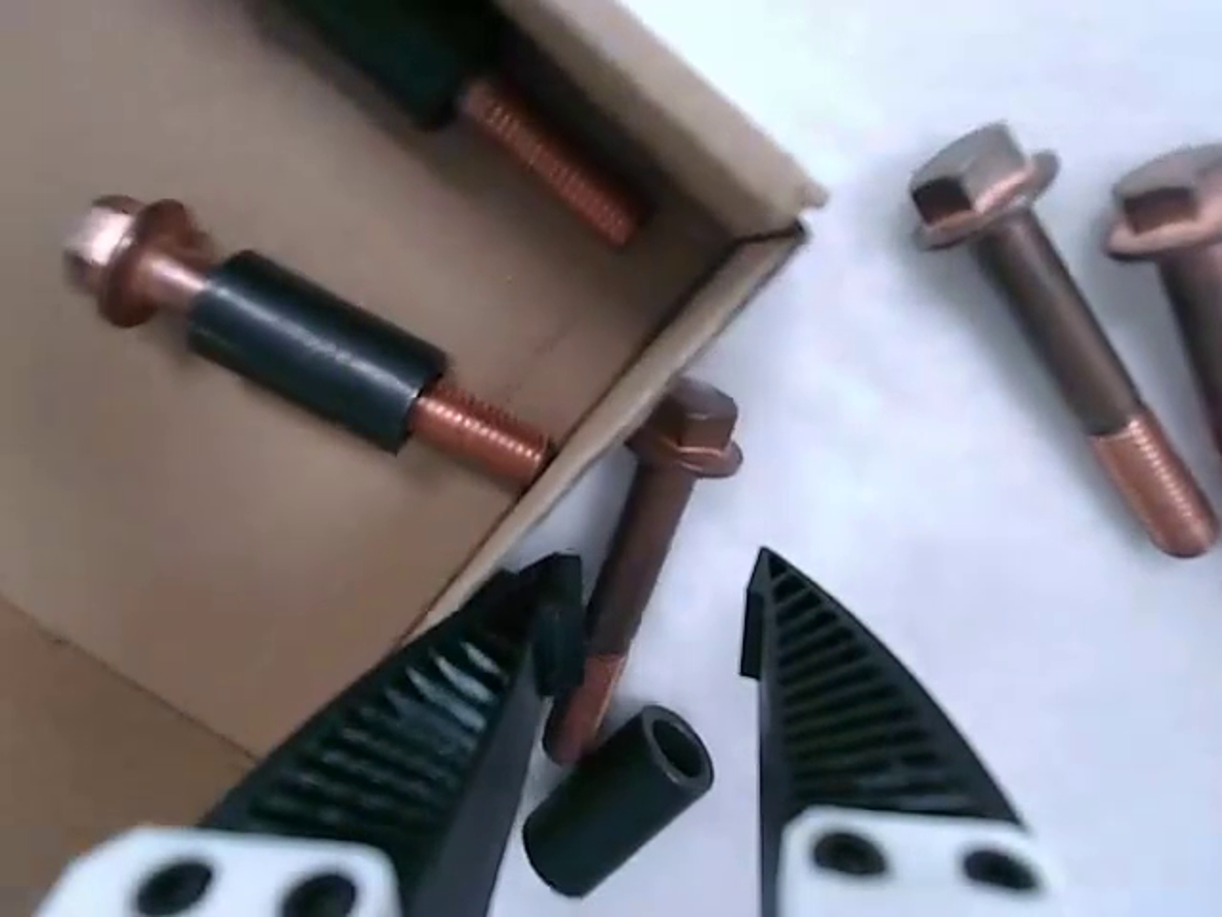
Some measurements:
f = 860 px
Find the distance between the bare copper bolt and the camera. No need to be exact.
Answer:
~15cm
Is the loose black sleeve's width bigger than 3cm? True or false?
Answer:
false
